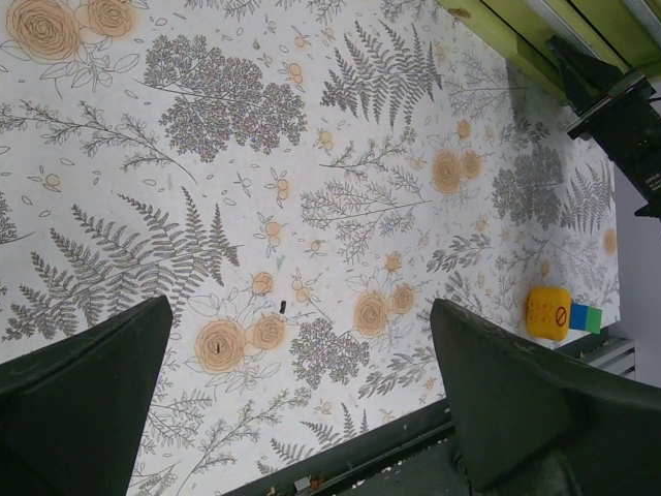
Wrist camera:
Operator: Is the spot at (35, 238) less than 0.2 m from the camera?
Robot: nope
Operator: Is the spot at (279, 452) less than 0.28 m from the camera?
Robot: nope
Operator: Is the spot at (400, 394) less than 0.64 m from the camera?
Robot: yep
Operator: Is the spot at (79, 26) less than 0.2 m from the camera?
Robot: nope
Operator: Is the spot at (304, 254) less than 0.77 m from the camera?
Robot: yep
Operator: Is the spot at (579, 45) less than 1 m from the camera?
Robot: yep
